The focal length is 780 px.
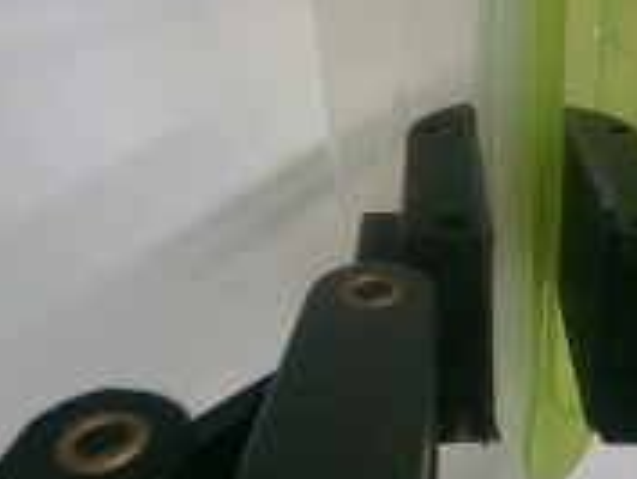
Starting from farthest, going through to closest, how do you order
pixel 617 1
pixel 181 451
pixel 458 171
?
1. pixel 617 1
2. pixel 458 171
3. pixel 181 451

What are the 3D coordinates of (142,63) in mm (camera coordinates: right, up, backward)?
(-37, 39, -177)

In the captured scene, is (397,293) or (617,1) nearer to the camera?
(397,293)

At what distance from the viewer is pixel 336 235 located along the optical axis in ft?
0.576

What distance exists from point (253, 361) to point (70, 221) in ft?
0.139

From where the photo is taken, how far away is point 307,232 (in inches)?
6.81

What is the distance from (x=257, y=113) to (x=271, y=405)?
0.128 meters

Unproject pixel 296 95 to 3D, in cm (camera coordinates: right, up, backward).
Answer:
(-0.4, 3.5, -19.0)

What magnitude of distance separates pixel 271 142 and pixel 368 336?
116 millimetres

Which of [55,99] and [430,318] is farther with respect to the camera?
[55,99]

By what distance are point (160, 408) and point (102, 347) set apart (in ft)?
0.279

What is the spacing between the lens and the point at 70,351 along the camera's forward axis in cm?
14.3

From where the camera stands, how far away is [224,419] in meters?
0.071

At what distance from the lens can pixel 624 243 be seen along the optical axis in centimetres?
7.7

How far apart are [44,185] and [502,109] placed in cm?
9.2

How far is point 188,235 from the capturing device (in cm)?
16.2

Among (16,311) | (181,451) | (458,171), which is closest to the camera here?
(181,451)

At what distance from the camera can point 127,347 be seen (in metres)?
0.147

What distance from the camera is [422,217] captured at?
0.084 m

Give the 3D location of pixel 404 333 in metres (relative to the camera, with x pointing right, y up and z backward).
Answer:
(0.008, -0.008, -0.069)

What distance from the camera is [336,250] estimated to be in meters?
0.174

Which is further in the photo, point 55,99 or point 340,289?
point 55,99
